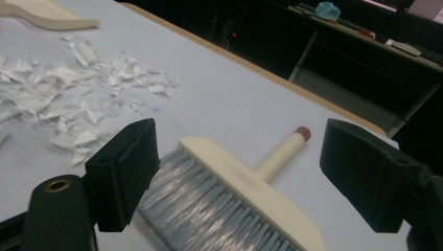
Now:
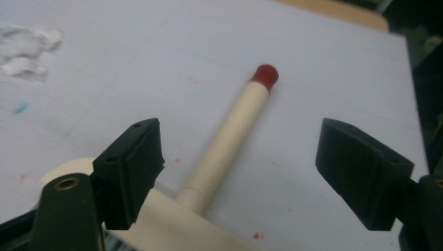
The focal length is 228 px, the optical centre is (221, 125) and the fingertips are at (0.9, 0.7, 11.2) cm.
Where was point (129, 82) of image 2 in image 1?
[216, 114]
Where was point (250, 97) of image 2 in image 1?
[293, 140]
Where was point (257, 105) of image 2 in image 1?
[297, 146]
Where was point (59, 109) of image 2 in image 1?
[176, 116]
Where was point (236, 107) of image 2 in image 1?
[284, 143]
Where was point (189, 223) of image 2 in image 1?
[260, 183]
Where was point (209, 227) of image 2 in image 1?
[272, 189]
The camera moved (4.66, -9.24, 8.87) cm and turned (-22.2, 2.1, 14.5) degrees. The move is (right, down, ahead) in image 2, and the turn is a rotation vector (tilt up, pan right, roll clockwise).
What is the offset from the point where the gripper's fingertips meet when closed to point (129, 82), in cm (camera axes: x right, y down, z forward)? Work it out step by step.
Same point in image 1: (216, 114)
Lens distortion: small
With the camera's turn undone = (216, 114) rotated by (22.2, -2.1, -14.5) degrees = (192, 23)
Disparity in x = 192 - 129 = 63 px
Pixels from centre = 192 - 221 = -29 px
Depth = (focal length · move right - pixels from centre · move ahead) / disparity = (228 · 4.66 - (-29) · 8.87) / 63 = (1062.48 - (-257.23)) / 63 = 1319.71 / 63 = 20.9 cm
Right of the camera = (x - centre x) · depth / focal length = (129 - 221) · 20.9 / 228 = -8.4 cm
Down from the camera = (y - centre y) · depth / focal length = (82 - 125) · 20.9 / 228 = -3.9 cm
From the fingertips = (right, down, depth) - fingertips = (-8.4, -3.9, 20.9) - (0.9, 0.7, 11.2) = (-9.3, -4.6, 9.7) cm
If I closed now, would that point be between the fingertips? no
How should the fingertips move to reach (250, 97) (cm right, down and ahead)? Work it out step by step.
Same point in image 1: (293, 140)
Lens distortion: small
With the camera's turn undone = (293, 140) rotated by (22.2, -2.1, -14.5) degrees = (278, 31)
Disparity in y = 31 - 97 = -66 px
Pixels from centre = 31 - 125 = -94 px
Depth = (focal length · move down - pixels from centre · move ahead) / disparity = (228 · (-9.24) - (-94) · 8.87) / (-66) = (-2106.72 - (-833.78)) / (-66) = -1272.94 / (-66) = 19.3 cm
Right of the camera = (x - centre x) · depth / focal length = (250 - 221) · 19.3 / 228 = 2.5 cm
Down from the camera = (y - centre y) · depth / focal length = (97 - 125) · 19.3 / 228 = -2.4 cm
From the fingertips = (right, down, depth) - fingertips = (2.5, -2.4, 19.3) - (0.9, 0.7, 11.2) = (1.6, -3.1, 8.1) cm
If I closed now, would that point be between the fingertips? no
